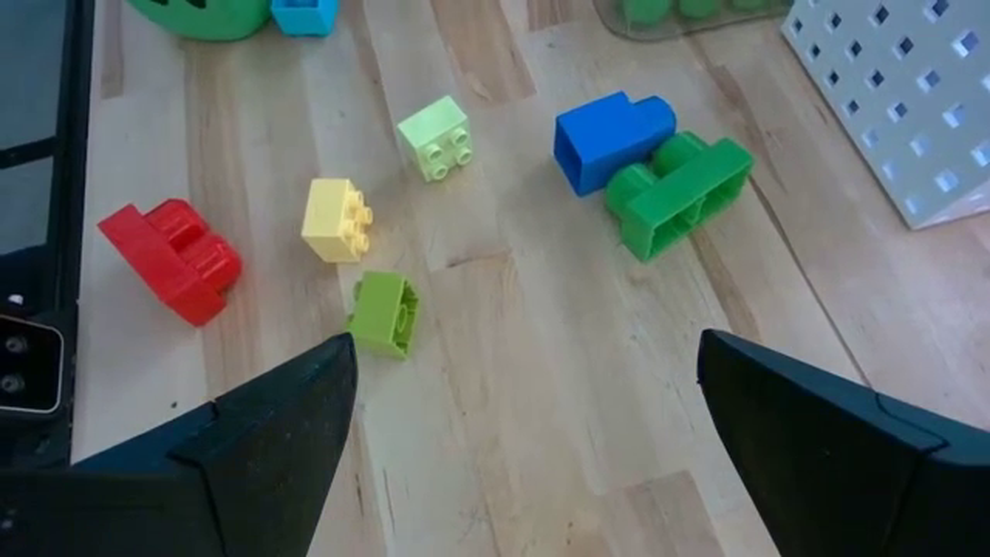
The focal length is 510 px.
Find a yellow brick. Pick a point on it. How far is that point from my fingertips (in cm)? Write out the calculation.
Where the fingertips would meet: at (542, 361), depth ≈ 10.9 cm
Yellow brick: at (336, 220), depth ≈ 23.9 cm
Forward = object depth - fingertip depth = 23.9 - 10.9 = 13.0 cm
Right of the fingertips ≈ -8.5 cm
Down from the fingertips ≈ -4.5 cm
Straight-line distance = sqrt(forward^2 + right^2 + down^2) = sqrt(13.0^2 + (-8.5)^2 + (-4.5)^2) = 16.2 cm
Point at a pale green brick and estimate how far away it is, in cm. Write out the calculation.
Position in the image: (436, 138)
Opposite edges: (408, 158), (467, 122)
Size in pixels = sqrt((467 - 408)^2 + (158 - 122)^2) = 69 px
Real size ≈ 3.6 cm
Depth = focal length * real size / size in pixels = 510 * 3.6 / 69 = 26.6 cm
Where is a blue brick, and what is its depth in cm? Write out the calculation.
Position in the image: (610, 140)
Opposite edges: (559, 163), (666, 101)
Size in pixels = sqrt((666 - 559)^2 + (163 - 101)^2) = 124 px
Real size ≈ 6.1 cm
Depth = focal length * real size / size in pixels = 510 * 6.1 / 124 = 25.1 cm
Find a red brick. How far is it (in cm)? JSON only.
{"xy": [170, 259], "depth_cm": 23.8}
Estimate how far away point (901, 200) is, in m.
0.24
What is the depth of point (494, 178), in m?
0.28
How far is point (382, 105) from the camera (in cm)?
30.3
